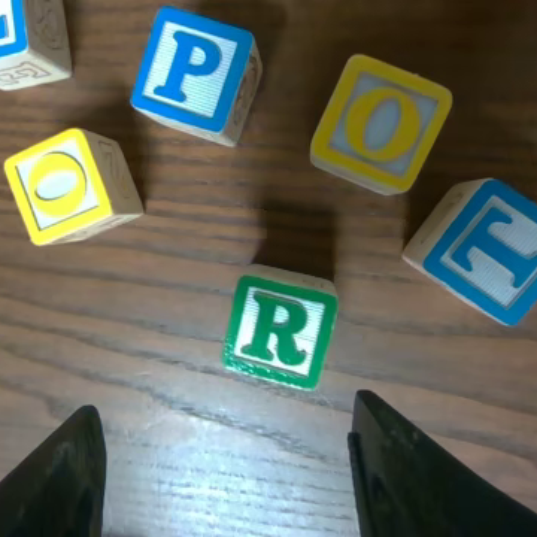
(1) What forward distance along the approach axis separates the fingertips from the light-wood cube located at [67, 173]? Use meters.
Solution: ~0.076 meters.
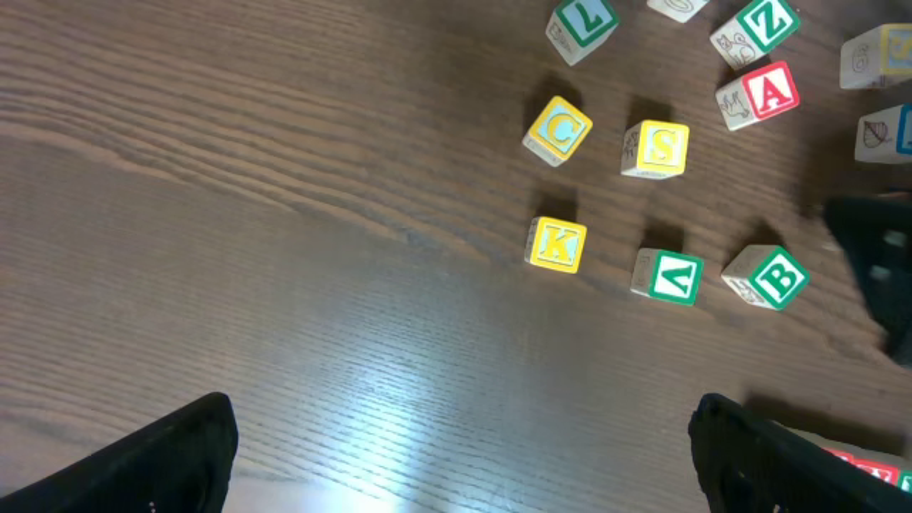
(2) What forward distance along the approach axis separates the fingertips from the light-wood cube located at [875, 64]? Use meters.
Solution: ~0.239 meters.
